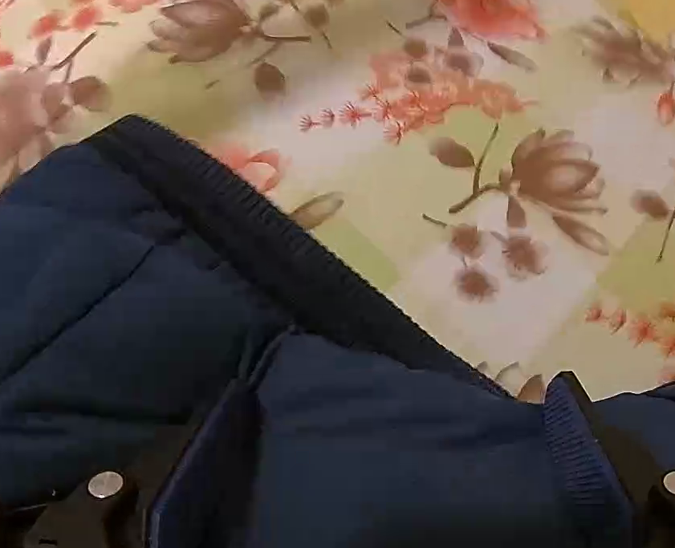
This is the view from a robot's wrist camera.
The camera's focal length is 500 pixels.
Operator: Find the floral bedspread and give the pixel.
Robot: (480, 94)
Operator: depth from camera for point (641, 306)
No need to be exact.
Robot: Somewhere near 7 in.
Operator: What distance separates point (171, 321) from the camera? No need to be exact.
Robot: Estimated at 4 in.
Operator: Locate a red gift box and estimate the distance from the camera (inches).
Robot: There isn't a red gift box in this view.
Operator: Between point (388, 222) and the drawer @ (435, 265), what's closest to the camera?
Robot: The camera can't see the drawer from here.
